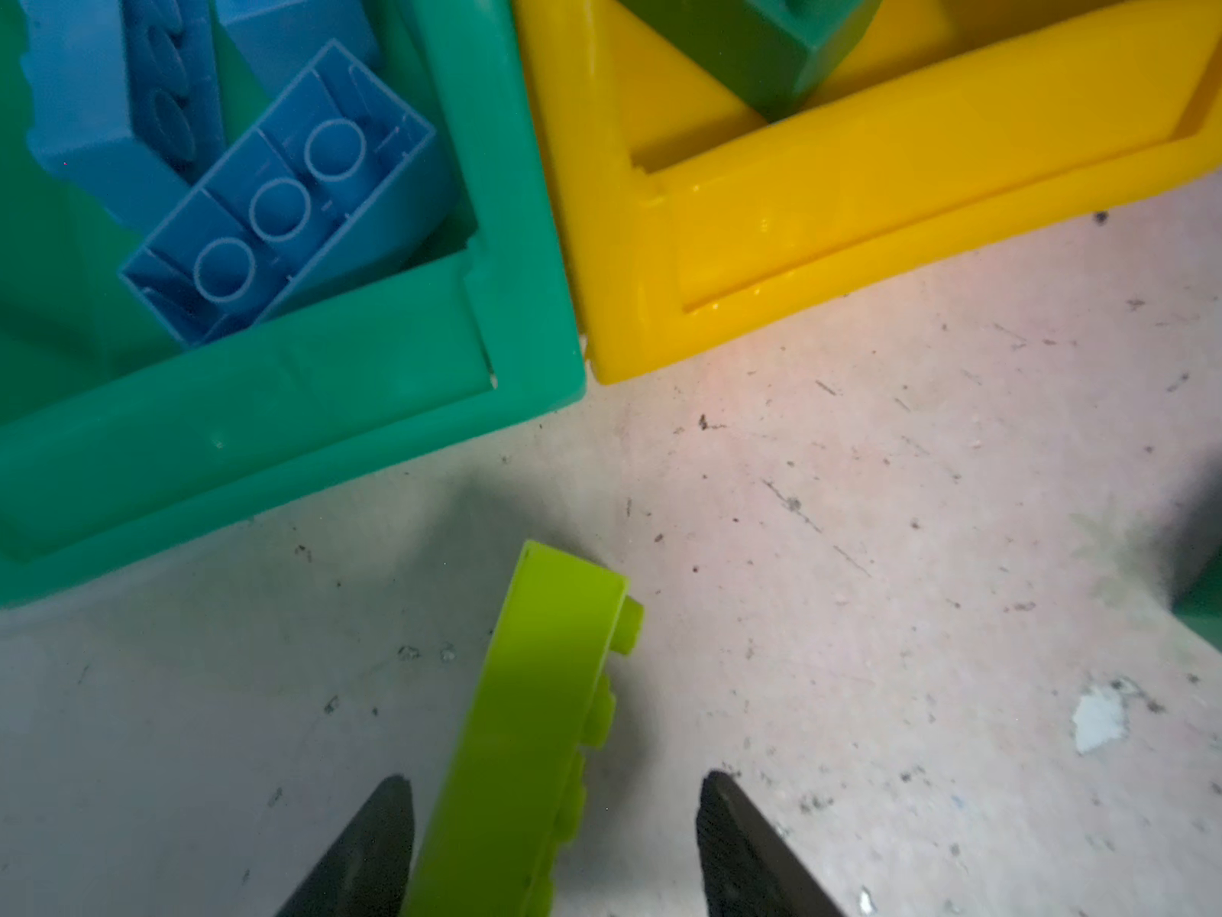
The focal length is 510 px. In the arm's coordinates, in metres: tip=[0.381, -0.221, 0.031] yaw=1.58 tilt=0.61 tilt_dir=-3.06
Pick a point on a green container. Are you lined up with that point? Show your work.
Green container: pixel (49, 447)
Going straight down, the gripper lands at: (547, 799)
Gap right in the image ≈ -0.077 m
Gap up in the image ≈ 0.058 m
Image right, in the arm's axes = (cos(yaw), sin(yaw)) = (cos(1.58), sin(1.58)) = (-0.009, 1.000)
Image up, in the arm's axes = (-sin(yaw), cos(yaw)) = (-1.000, -0.009)
Move = gap right * image right + gap up * image up = -0.077 * (-0.009, 1.000) + 0.058 * (-1.000, -0.009) = (-0.057, -0.078) m
New position = tip + move = (0.381, -0.221) + (-0.057, -0.078) = (0.324, -0.299) m
Length of the move = sqrt((-0.057)^2 + (-0.078)^2) = 0.097 m
Lined up (within 0.02 m)? 0.097 >= 0.02, so no
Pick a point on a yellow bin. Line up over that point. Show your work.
Yellow bin: pixel (1001, 116)
Going straight down, the gripper lands at: (547, 799)
Gap right in the image ≈ 0.072 m
Gap up in the image ≈ 0.103 m
Image right, in the arm's axes = (cos(yaw), sin(yaw)) = (cos(1.58), sin(1.58)) = (-0.009, 1.000)
Image up, in the arm's axes = (-sin(yaw), cos(yaw)) = (-1.000, -0.009)
Move = gap right * image right + gap up * image up = 0.072 * (-0.009, 1.000) + 0.103 * (-1.000, -0.009) = (-0.104, 0.071) m
New position = tip + move = (0.381, -0.221) + (-0.104, 0.071) = (0.277, -0.150) m
Length of the move = sqrt((-0.104)^2 + 0.071^2) = 0.126 m
Already lined up (within 0.02 m)? 0.126 >= 0.02, so no
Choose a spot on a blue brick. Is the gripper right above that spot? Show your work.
Blue brick: pixel (278, 33)
Going straight down, the gripper lands at: (547, 799)
Gap right in the image ≈ -0.062 m
Gap up in the image ≈ 0.154 m
Image right, in the arm's axes = (cos(yaw), sin(yaw)) = (cos(1.58), sin(1.58)) = (-0.009, 1.000)
Image up, in the arm's axes = (-sin(yaw), cos(yaw)) = (-1.000, -0.009)
Move = gap right * image right + gap up * image up = -0.062 * (-0.009, 1.000) + 0.154 * (-1.000, -0.009) = (-0.153, -0.063) m
New position = tip + move = (0.381, -0.221) + (-0.153, -0.063) = (0.228, -0.284) m
Length of the move = sqrt((-0.153)^2 + (-0.063)^2) = 0.165 m
Lined up (within 0.02 m)? 0.165 >= 0.02, so no
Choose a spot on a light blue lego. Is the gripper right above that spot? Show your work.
Light blue lego: pixel (329, 192)
Going straight down, the gripper lands at: (547, 799)
Gap right in the image ≈ -0.044 m
Gap up in the image ≈ 0.111 m
Image right, in the arm's axes = (cos(yaw), sin(yaw)) = (cos(1.58), sin(1.58)) = (-0.009, 1.000)
Image up, in the arm's axes = (-sin(yaw), cos(yaw)) = (-1.000, -0.009)
Move = gap right * image right + gap up * image up = -0.044 * (-0.009, 1.000) + 0.111 * (-1.000, -0.009) = (-0.111, -0.045) m
New position = tip + move = (0.381, -0.221) + (-0.111, -0.045) = (0.270, -0.266) m
Length of the move = sqrt((-0.111)^2 + (-0.045)^2) = 0.120 m
Lined up (within 0.02 m)? 0.120 >= 0.02, so no
